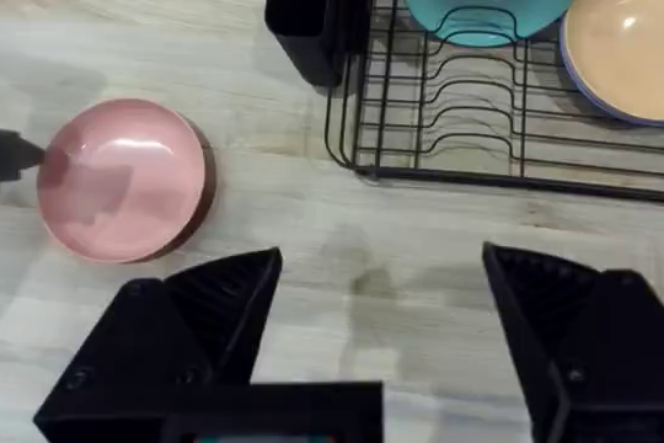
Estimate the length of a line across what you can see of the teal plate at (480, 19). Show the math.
Actual size ≈ 13.8 cm
Edge pixels: (418, 23), (552, 23)
Size in pixels = 552 - 418 = 134 px
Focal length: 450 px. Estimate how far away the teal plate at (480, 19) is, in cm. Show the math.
Distance = focal length × actual size / size in pixels = 450 × 13.8 / 134 = 46.3 cm
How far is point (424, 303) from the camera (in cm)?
45.8
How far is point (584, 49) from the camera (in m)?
0.461
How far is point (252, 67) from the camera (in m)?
0.508
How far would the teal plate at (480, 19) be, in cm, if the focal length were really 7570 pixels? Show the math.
Distance = focal length × actual size / size in pixels = 7570 × 13.8 / 134 = 779.6 cm
